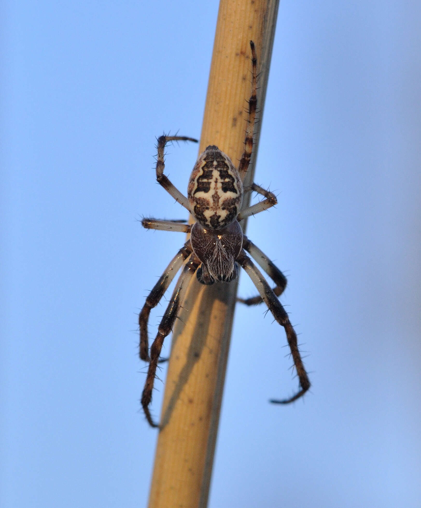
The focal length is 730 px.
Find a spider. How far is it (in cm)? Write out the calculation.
Position in the image: (215, 245)
Edge pixels: (157, 425), (252, 43)
Apparent size = √((252 − 157)² + (425 − 43)²) = 394 px
Real size ≈ 2.5 cm
Distance = focal length × real size / apparent size = 730 × 2.5 / 394 = 4.6 cm
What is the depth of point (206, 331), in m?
0.04
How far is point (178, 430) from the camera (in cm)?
4.0
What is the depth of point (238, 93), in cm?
3.9
